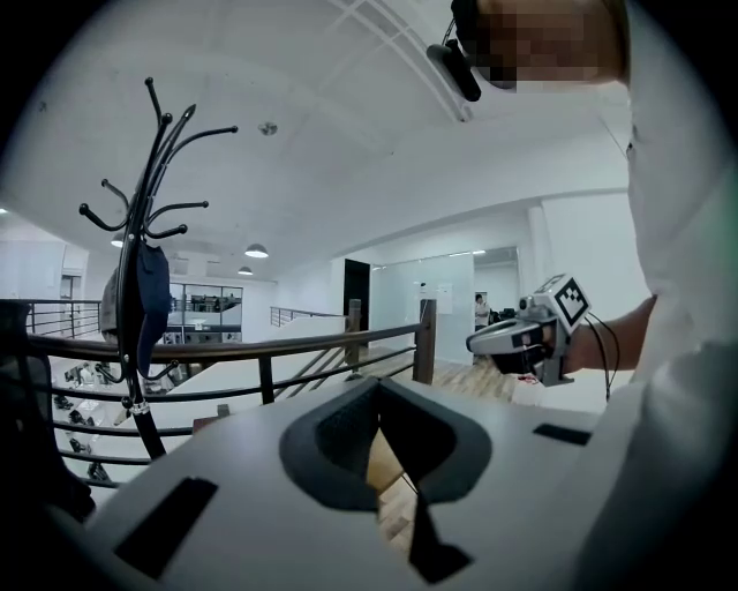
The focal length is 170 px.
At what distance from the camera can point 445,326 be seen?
3696mm

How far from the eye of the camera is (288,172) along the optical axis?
8.496 feet

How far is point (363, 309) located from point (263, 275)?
3960mm

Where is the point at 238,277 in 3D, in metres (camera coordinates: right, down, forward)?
(-4.742, -0.646, 5.279)

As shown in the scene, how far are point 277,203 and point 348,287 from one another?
261.3 cm

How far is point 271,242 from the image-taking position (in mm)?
4907

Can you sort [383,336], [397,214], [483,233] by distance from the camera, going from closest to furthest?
1. [383,336]
2. [397,214]
3. [483,233]

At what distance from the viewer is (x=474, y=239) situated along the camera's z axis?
332.4 centimetres

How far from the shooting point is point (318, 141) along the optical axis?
6.769 ft

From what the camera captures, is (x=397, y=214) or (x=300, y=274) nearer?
(x=397, y=214)

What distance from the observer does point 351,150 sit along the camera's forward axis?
230.1 cm

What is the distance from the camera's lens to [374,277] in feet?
15.946

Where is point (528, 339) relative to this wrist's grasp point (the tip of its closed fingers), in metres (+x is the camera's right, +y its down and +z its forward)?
(0.198, 0.005, 0.072)

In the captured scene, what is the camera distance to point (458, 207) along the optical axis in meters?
1.646

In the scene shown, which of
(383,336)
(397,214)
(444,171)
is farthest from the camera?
(397,214)

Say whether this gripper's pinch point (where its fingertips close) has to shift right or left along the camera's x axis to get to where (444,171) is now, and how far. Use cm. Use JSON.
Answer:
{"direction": "right", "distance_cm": 84.8}

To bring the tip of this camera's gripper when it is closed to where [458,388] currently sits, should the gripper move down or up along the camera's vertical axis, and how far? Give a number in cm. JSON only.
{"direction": "down", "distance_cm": 135.9}

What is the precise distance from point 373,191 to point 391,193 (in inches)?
15.92

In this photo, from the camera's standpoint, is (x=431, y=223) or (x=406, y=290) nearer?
(x=431, y=223)

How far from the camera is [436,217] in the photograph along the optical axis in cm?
182.7

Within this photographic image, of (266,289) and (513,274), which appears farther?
(266,289)

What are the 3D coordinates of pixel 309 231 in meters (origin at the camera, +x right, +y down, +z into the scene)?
(-1.464, -1.503, 3.810)

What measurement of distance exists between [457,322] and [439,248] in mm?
1728

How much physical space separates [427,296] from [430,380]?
2.404 m

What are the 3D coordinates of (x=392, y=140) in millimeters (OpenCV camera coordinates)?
(301, -2337, 2105)

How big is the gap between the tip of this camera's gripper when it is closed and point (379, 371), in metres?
3.345

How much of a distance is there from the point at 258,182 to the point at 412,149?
2.803m
